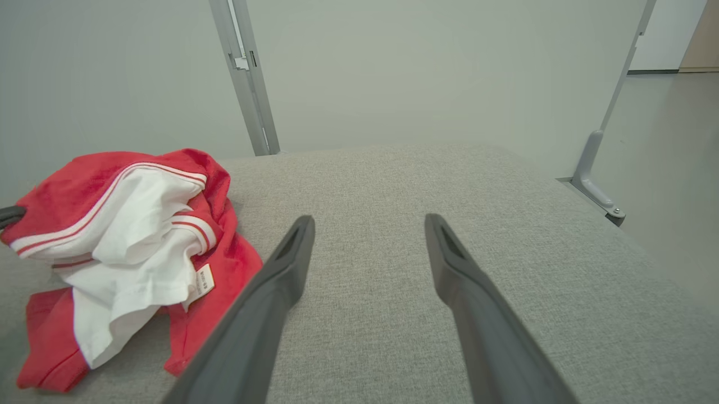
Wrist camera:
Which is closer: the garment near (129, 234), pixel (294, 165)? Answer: Pretty sure it's the garment near (129, 234).
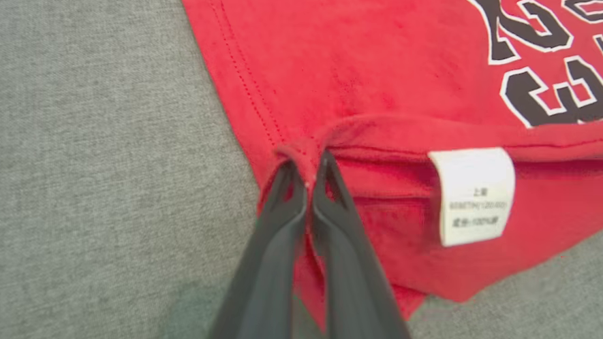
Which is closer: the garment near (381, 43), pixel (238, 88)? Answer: Pretty sure it's pixel (238, 88).
